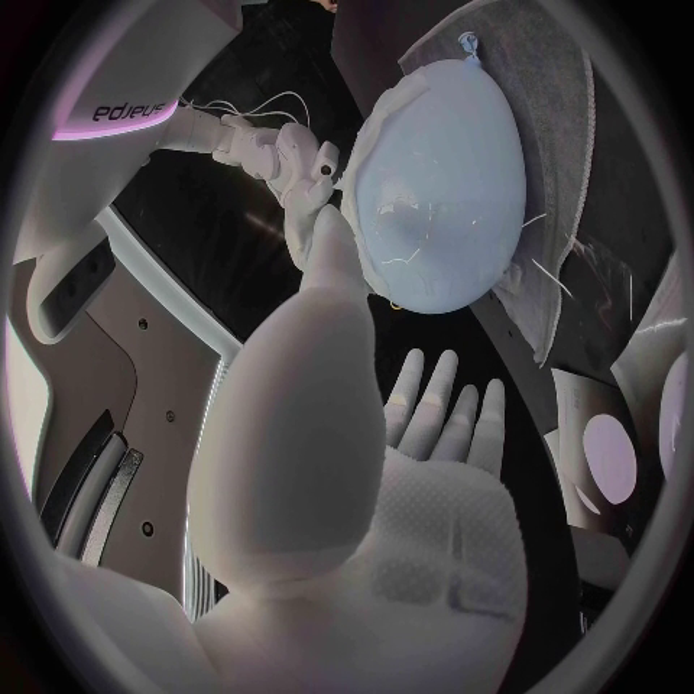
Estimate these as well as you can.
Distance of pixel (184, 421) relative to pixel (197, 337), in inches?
About 21.7 inches apart.
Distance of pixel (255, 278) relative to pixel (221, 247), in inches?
About 11.8 inches apart.
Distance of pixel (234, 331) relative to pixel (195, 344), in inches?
About 16.9 inches apart.
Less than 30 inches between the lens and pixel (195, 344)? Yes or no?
no
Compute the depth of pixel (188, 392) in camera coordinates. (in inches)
Close to 44.7 inches.
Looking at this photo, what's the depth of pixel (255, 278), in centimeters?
Estimated at 130.1 centimeters.
